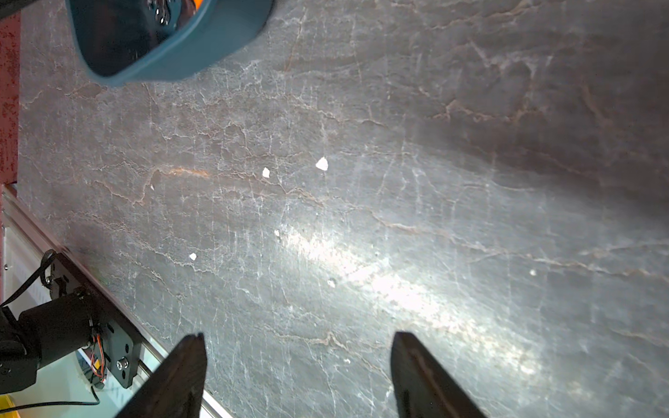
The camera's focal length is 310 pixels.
Q1. What's the camera-distance offset of the point at (21,106) beyond the point at (220,19)?
[1] 23cm [2] 53cm [3] 35cm [4] 15cm
A1. 1

Q2. Which one is farther, camera-wise: the point at (429,391) or the box located at (240,1)?
[1] the point at (429,391) [2] the box located at (240,1)
A2. 2

Q3. Need depth of the point at (412,100) from the camera.
[1] 8cm [2] 18cm
A3. 2

